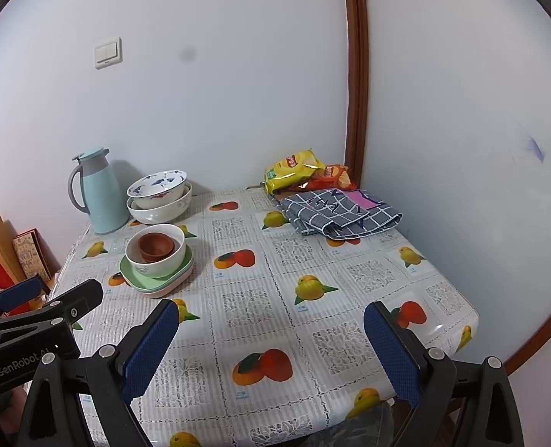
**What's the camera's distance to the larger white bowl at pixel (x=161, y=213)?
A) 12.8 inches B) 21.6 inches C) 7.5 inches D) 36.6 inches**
B)

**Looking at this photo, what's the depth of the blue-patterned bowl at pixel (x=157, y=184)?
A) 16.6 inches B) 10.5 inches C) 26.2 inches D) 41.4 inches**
C)

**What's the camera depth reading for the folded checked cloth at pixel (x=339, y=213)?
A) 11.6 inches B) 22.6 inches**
B)

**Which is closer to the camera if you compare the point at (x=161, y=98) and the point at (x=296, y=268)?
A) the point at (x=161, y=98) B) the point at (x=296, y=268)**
B)

